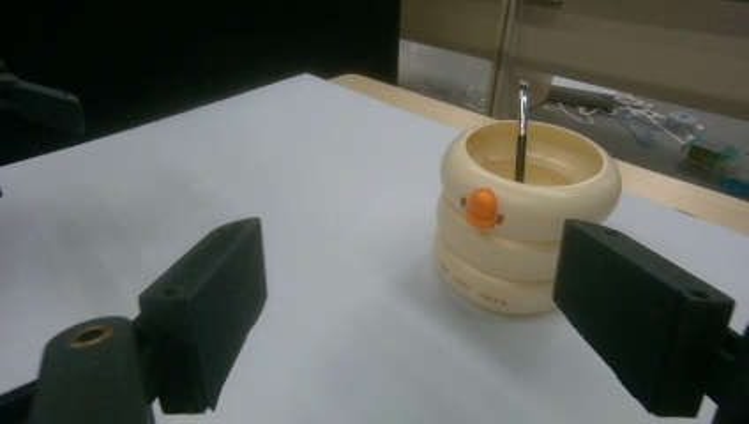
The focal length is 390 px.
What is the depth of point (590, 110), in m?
2.071
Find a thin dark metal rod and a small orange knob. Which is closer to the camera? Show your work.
Thin dark metal rod: pixel (522, 135), depth ≈ 25.1 cm
Small orange knob: pixel (481, 207), depth ≈ 20.4 cm
Compare the depths: 20.4 < 25.1
Closer: small orange knob
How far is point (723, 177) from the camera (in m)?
1.556
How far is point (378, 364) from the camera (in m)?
0.229
